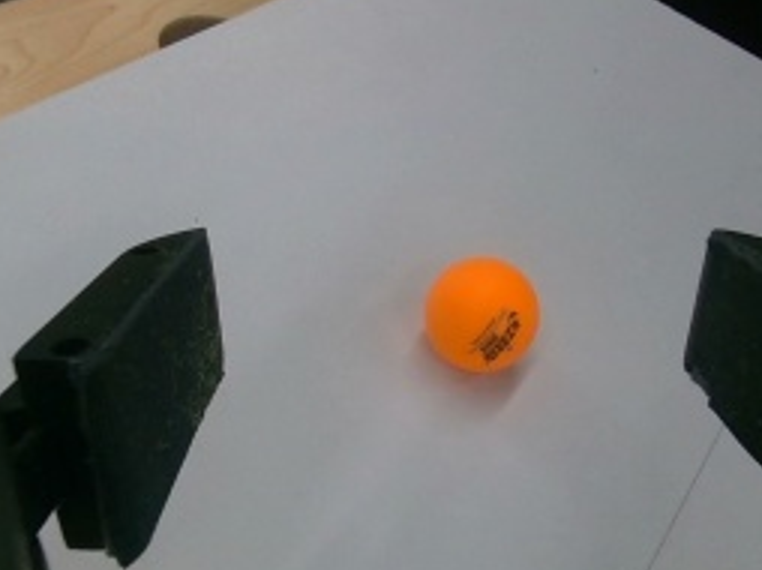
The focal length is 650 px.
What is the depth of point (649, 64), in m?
0.390
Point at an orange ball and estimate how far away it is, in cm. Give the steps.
Location: (481, 298)
Edge pixels: (483, 256), (483, 370)
Span in pixels = 370 − 256 = 114 px
True span ≈ 3.9 cm
Distance from the camera = focal length × true span / span in pixels = 650 × 3.9 / 114 = 22.2 cm
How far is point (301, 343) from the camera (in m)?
0.233
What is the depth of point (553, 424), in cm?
23.5
